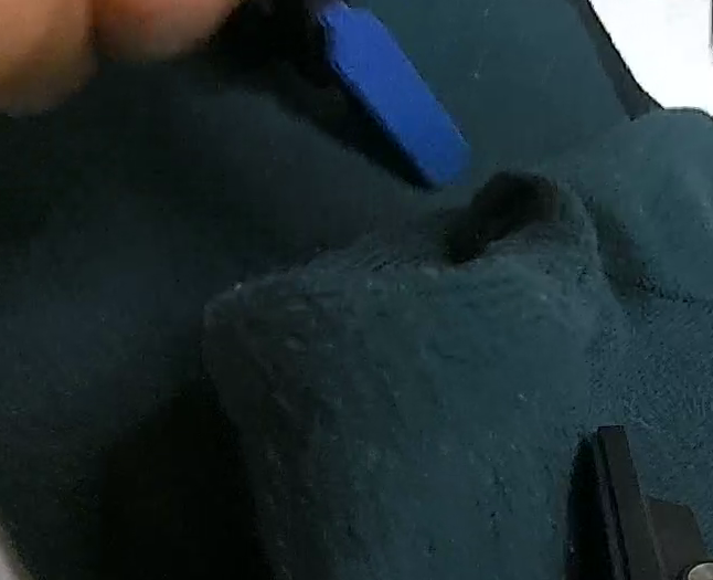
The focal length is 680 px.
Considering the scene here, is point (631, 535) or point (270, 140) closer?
point (631, 535)

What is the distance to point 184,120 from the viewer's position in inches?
5.24

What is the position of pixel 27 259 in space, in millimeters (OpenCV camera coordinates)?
(-57, -5, 108)

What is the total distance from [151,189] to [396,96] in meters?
0.058

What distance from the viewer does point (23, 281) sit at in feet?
0.349

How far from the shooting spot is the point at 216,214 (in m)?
0.126

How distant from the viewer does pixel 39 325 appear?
10.5cm

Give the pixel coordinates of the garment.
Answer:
(428, 408)

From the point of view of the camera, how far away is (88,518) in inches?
3.77

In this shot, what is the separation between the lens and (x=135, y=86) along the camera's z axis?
0.133 metres

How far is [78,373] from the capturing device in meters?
0.104

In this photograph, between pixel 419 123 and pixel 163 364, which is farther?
pixel 419 123

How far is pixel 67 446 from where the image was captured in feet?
0.323

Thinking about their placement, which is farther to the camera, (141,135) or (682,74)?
(682,74)

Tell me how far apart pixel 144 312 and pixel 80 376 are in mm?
16

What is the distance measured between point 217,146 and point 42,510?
0.250 ft

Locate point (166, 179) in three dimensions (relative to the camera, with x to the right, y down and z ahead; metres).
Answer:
(-0.036, -0.020, 0.124)
